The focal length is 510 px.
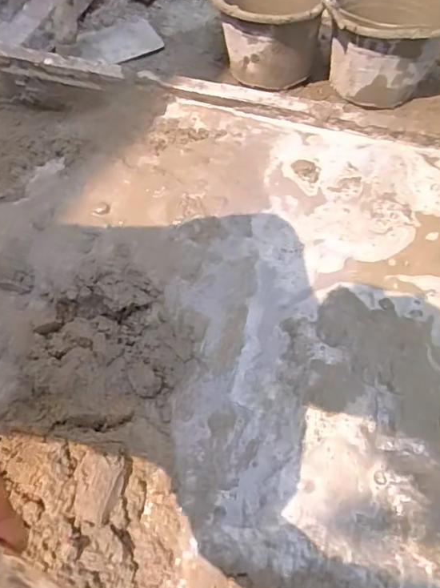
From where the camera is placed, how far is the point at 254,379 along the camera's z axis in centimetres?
74.4

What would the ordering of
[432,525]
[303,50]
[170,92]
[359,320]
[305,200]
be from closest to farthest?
[432,525], [359,320], [305,200], [170,92], [303,50]

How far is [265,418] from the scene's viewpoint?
72.3 cm

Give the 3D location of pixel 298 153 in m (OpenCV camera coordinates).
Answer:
(0.151, -0.270, 0.954)

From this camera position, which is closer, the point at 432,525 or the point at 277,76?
the point at 432,525

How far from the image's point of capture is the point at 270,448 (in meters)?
0.706

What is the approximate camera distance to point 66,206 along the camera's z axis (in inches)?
33.51

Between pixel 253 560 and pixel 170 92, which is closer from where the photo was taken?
pixel 253 560

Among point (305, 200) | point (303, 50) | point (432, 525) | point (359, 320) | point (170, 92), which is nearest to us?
point (432, 525)

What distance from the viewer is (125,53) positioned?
126.5cm

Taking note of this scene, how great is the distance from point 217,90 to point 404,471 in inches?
29.98

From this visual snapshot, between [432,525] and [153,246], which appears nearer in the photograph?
[432,525]

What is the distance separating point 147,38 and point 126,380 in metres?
0.970

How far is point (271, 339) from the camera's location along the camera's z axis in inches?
29.99

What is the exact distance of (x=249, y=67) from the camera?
1158mm

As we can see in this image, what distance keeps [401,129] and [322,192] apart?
21.2cm

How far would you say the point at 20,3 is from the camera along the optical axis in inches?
55.10

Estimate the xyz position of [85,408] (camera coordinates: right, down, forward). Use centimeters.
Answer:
(-17.8, 14.8, 68.1)

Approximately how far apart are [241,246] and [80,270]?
0.262m

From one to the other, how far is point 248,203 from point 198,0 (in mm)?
874

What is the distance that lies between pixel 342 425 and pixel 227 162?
49.5 cm

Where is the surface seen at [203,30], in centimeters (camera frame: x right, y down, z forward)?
(-4.5, -72.4, 132.4)

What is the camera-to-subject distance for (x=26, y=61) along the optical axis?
3.459ft
